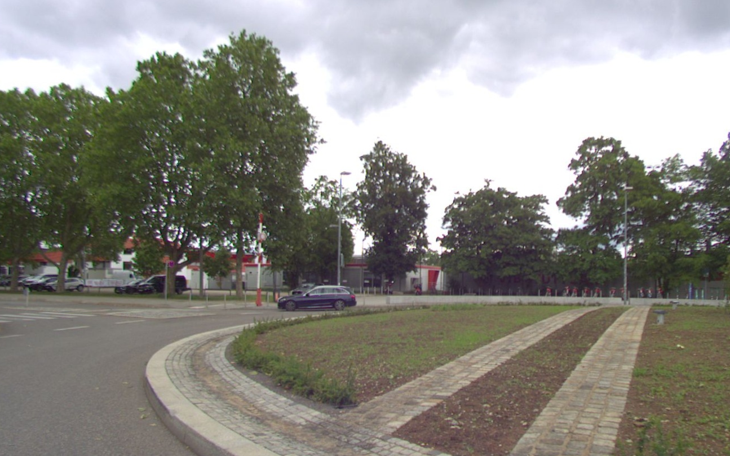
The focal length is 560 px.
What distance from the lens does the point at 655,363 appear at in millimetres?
7848

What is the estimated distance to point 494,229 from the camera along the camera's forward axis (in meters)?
56.3

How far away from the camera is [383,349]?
10.9m

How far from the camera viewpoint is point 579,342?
1094 centimetres

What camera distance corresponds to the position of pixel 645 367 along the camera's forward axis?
25.2ft

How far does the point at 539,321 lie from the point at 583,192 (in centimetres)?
3953

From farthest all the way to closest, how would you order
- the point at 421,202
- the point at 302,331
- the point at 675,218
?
1. the point at 421,202
2. the point at 675,218
3. the point at 302,331

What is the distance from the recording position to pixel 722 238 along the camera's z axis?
4622 cm

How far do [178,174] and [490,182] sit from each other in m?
29.7

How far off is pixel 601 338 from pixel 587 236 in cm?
4470

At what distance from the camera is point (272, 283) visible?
75.0m

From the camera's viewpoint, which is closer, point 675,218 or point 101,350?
point 101,350

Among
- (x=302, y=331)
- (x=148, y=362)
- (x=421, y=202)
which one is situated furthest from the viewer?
(x=421, y=202)

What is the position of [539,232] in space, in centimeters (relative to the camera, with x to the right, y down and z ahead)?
(1739, 40, 5486)

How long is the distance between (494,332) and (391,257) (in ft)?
154

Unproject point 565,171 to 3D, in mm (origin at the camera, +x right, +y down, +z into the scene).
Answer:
(19704, -5376, 54358)

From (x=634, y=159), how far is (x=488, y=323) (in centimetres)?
4567

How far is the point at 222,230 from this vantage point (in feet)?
145

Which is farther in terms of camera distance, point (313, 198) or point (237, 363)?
point (313, 198)

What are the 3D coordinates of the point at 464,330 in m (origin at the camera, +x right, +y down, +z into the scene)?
(2.51, 2.48, 13.76)

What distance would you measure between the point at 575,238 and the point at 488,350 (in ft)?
149

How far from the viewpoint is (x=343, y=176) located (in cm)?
3666

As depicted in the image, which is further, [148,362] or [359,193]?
[359,193]
